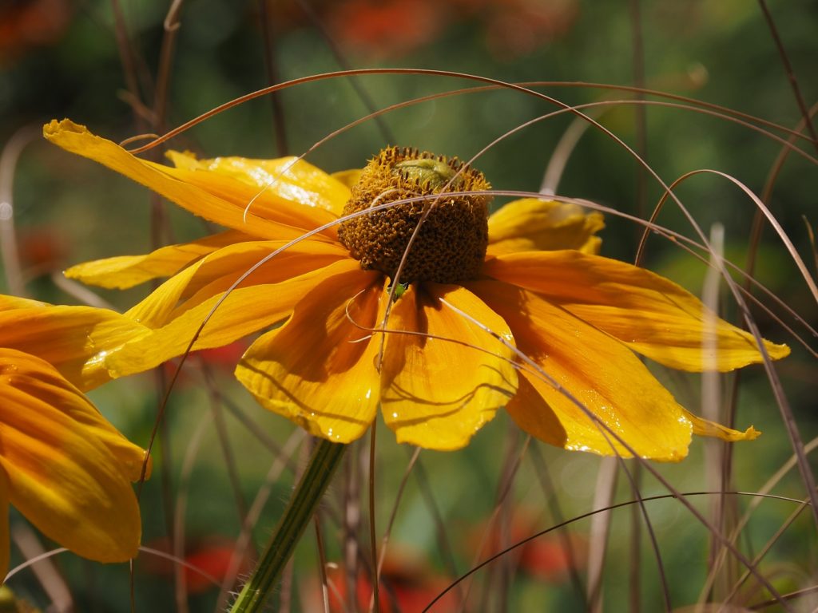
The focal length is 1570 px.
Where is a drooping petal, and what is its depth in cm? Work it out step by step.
Position in the image: (633, 307)
Edge pixels: (488, 261), (783, 356)
Span in pixels = sqrt((783 - 488)^2 + (356 - 261)^2) = 310 px
Real span ≈ 4.1 cm
Distance = focal length * real span / span in pixels = 1570 * 4.1 / 310 = 20.8 cm
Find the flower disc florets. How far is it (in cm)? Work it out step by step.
Position in the image: (397, 224)
Edge pixels: (351, 196), (486, 239)
Span in pixels = sqrt((486 - 351)^2 + (239 - 196)^2) = 142 px
Real span ≈ 1.9 cm
Distance = focal length * real span / span in pixels = 1570 * 1.9 / 142 = 21.0 cm
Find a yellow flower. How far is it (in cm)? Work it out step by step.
Position in the image: (434, 309)
Edge pixels: (45, 132), (784, 354)
Span in pixels = sqrt((784 - 45)^2 + (354 - 132)^2) = 772 px
Real span ≈ 10.0 cm
Distance = focal length * real span / span in pixels = 1570 * 10.0 / 772 = 20.3 cm
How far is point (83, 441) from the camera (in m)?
0.18
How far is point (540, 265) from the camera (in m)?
0.21
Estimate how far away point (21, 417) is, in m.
0.18
